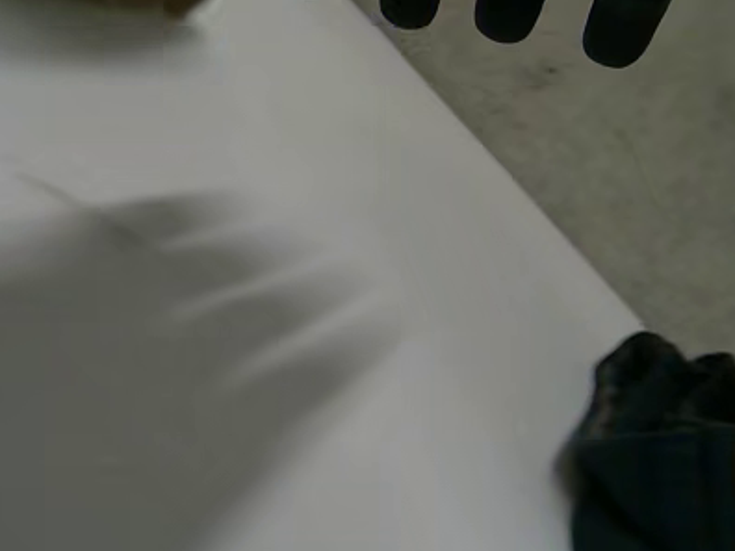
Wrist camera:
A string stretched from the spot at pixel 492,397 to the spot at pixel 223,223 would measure 14.0 centimetres.
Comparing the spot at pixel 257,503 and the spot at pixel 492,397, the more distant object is the spot at pixel 492,397.
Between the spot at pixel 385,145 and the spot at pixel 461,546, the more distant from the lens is the spot at pixel 385,145.
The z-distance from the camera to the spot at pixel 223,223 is 25.1 centimetres.
